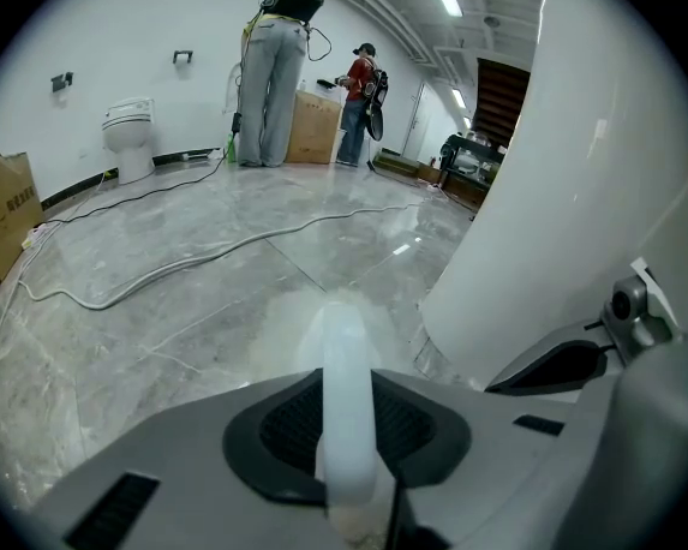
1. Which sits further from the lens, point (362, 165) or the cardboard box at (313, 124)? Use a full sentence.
Depth comparison of the cardboard box at (313, 124) and point (362, 165): the farther is point (362, 165).
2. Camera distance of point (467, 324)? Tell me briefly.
Point (467, 324) has a depth from the camera of 8.3 inches.
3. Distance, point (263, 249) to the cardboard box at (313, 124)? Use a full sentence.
Between point (263, 249) and the cardboard box at (313, 124), the distance is 65.3 inches.
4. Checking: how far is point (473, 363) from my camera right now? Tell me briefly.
The image puts point (473, 363) at a depth of 8.1 inches.
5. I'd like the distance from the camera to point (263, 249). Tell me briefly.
Point (263, 249) lies at roughly 14.0 inches from the camera.
